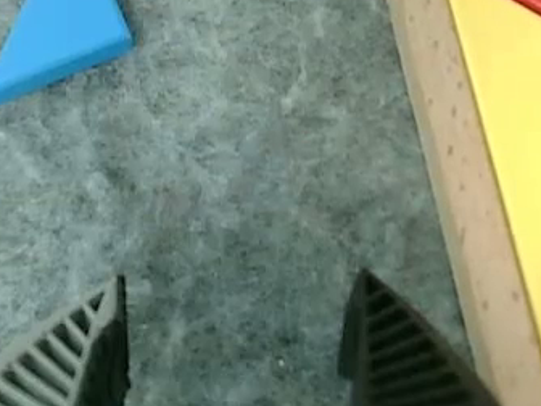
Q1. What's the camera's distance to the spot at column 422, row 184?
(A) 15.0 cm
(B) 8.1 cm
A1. A

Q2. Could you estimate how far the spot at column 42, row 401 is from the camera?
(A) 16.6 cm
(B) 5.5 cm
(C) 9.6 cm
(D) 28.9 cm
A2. C

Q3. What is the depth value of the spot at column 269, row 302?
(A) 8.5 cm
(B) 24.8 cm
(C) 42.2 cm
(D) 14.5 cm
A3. D

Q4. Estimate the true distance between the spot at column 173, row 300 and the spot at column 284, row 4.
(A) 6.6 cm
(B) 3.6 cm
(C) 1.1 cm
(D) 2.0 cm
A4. A

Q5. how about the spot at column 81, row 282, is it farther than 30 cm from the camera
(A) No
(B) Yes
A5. A

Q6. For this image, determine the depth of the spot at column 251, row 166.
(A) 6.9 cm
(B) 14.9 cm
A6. B

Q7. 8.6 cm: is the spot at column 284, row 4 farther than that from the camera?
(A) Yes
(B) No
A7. A

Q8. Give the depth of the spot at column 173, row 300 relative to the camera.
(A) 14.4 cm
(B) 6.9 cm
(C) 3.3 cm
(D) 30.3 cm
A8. A

